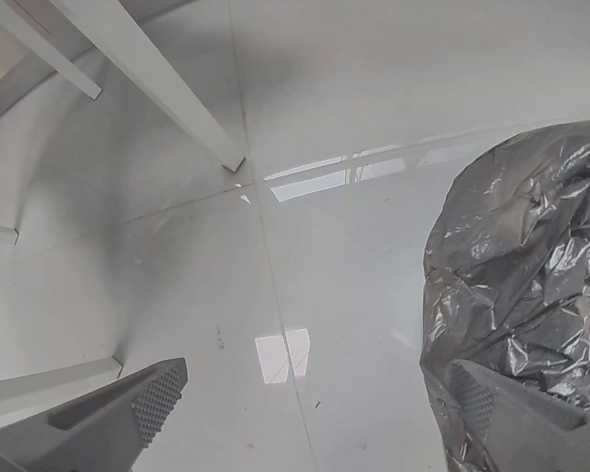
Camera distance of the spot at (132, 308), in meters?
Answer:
about 0.351 meters
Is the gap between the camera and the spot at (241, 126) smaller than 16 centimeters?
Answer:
no
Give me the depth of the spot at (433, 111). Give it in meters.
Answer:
about 0.331 meters
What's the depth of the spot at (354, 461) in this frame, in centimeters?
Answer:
about 27.2 centimeters
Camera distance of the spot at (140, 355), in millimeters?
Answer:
about 338 millimeters
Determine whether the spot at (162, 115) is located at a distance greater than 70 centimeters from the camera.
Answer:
no
